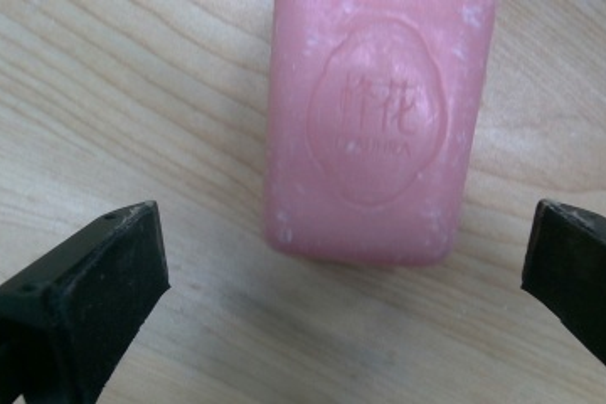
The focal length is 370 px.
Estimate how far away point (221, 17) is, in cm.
10.4
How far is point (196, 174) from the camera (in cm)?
11.4
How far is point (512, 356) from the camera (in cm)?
12.4
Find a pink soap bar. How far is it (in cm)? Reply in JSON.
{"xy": [377, 63], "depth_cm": 7.9}
